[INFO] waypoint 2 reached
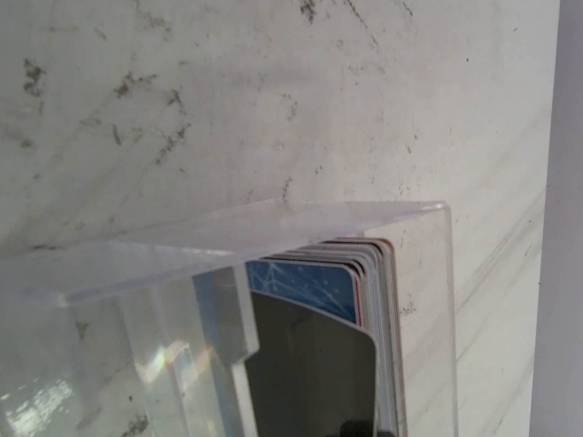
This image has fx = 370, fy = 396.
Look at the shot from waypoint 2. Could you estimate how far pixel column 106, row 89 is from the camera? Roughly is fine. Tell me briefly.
About 12 cm.

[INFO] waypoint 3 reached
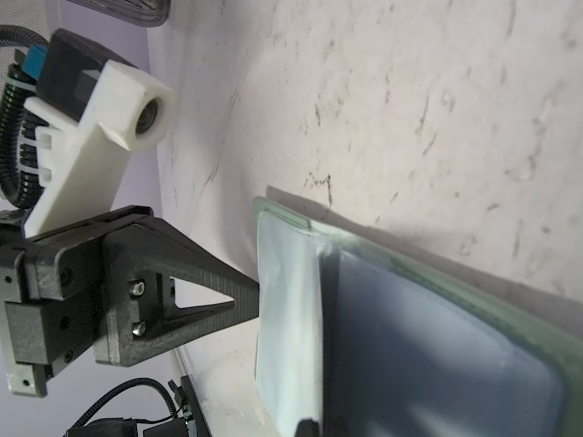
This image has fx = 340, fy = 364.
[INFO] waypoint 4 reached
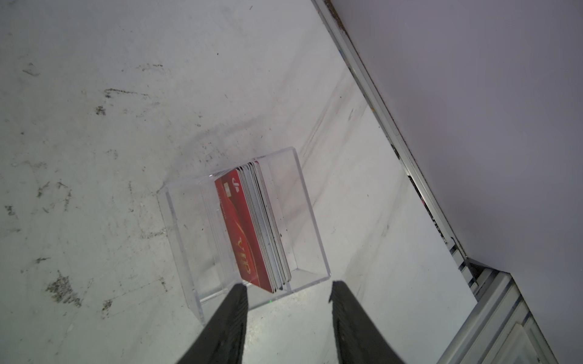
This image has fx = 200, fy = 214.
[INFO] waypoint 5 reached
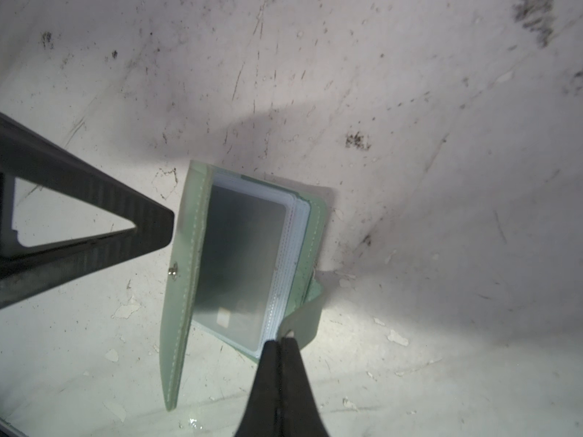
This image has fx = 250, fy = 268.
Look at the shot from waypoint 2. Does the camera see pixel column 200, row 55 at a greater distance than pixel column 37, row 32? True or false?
True

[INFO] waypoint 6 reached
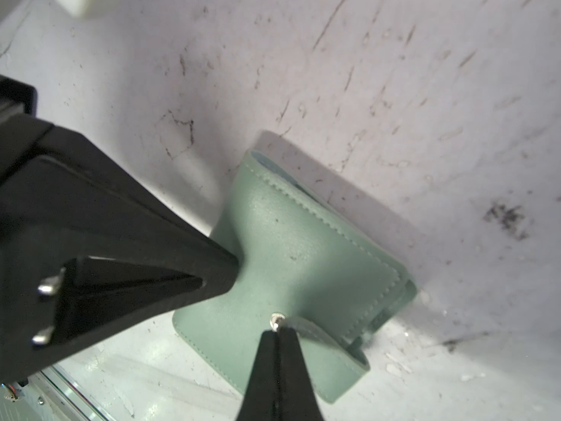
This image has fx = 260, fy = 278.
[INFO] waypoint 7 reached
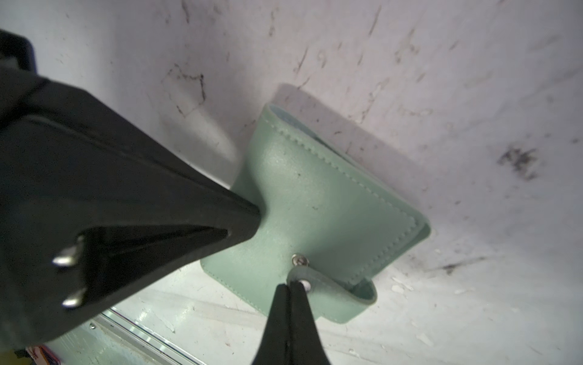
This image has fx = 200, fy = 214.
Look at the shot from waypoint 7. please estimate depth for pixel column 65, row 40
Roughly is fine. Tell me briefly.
Pixel column 65, row 40 sits about 11 cm away.

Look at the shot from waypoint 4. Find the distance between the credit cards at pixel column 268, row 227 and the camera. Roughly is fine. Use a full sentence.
The credit cards at pixel column 268, row 227 sit about 15 cm away.

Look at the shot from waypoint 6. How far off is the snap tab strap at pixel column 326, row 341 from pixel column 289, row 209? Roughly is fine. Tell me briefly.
I'd say 5 cm.

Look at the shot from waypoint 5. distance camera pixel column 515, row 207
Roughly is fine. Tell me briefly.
11 cm or so.

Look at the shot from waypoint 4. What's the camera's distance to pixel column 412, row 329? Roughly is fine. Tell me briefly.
It's about 26 cm away.

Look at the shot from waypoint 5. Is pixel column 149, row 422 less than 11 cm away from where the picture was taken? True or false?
False

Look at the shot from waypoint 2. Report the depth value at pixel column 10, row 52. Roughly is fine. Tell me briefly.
I'd say 11 cm.

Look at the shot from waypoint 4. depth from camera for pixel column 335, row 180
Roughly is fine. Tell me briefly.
It's roughly 24 cm from the lens.

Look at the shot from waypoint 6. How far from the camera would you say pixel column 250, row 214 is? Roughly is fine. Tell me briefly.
It's about 11 cm away.

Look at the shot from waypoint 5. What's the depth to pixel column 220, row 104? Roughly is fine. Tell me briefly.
16 cm from the camera.

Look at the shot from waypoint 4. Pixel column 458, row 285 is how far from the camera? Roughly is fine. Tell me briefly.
Pixel column 458, row 285 sits about 29 cm away.

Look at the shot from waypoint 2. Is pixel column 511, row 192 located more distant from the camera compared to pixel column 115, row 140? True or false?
True

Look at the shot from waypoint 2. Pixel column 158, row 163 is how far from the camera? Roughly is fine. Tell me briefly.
Depth: 13 cm.

